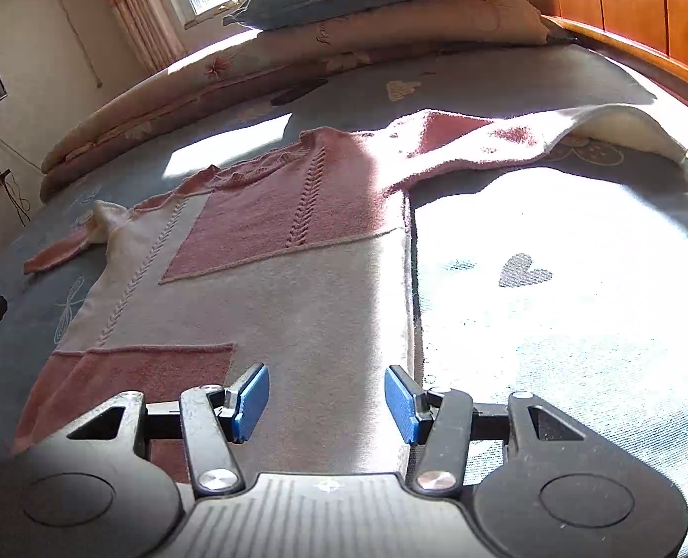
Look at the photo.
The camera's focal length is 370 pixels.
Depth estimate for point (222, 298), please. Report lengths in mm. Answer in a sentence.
The range from the camera to point (222, 298) is 347mm.
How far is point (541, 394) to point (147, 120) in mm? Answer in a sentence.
In the real scene, point (541, 394) and point (147, 120) are separated by 1316mm, point to point.
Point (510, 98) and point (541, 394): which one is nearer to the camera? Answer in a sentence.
Measured from the camera, the closer of point (510, 98) and point (541, 394) is point (541, 394).
